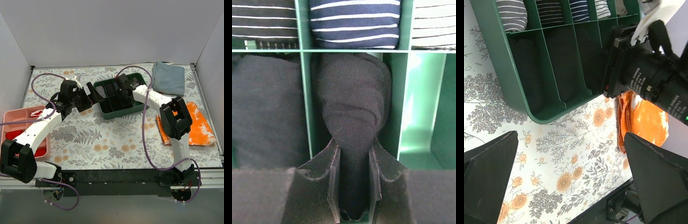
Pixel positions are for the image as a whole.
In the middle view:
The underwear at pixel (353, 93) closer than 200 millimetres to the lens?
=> Yes.
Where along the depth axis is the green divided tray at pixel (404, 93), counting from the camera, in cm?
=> Approx. 10.9 centimetres.
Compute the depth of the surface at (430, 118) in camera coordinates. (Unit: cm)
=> Approx. 19.0 centimetres.
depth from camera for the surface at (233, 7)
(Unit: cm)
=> Approx. 10.2 centimetres.
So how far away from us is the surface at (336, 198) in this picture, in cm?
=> Approx. 8.6 centimetres.
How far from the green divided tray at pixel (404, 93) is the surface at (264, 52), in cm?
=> Approx. 8.4 centimetres.
